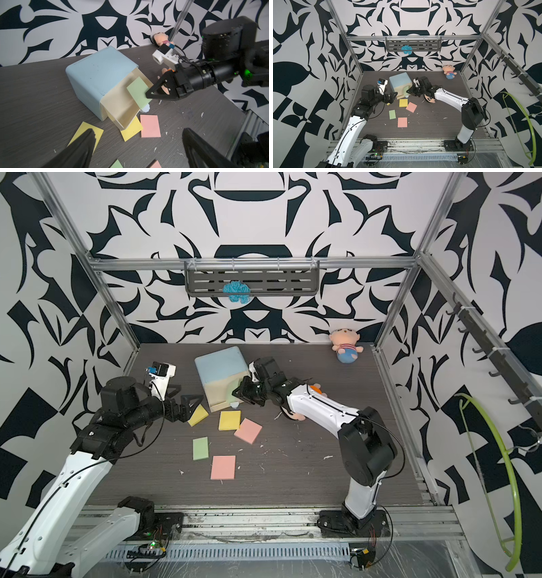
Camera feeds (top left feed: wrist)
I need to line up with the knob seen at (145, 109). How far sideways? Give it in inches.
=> For the knob seen at (145, 109): 1 inch right.
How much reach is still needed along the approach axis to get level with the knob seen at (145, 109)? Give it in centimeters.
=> Around 14 centimeters forward.
